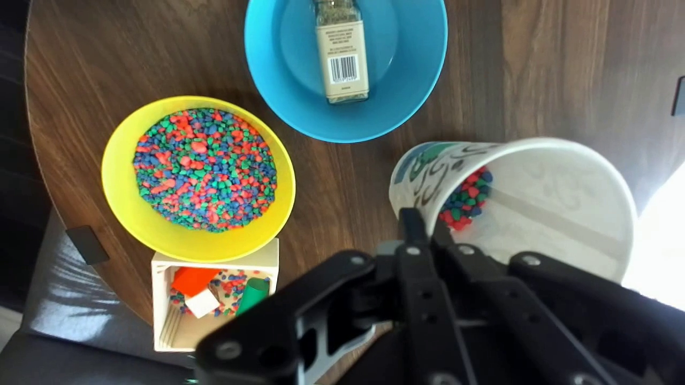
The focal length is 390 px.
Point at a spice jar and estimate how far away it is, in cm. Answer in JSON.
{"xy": [343, 60], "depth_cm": 36.0}
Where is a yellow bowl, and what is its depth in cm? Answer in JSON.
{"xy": [189, 245], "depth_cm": 42.0}
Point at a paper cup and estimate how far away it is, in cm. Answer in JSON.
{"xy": [560, 214], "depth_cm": 18.9}
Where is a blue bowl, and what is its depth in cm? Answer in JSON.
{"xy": [405, 23], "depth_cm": 38.5}
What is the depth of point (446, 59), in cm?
42.5
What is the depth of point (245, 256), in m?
0.439
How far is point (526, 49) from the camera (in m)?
0.435
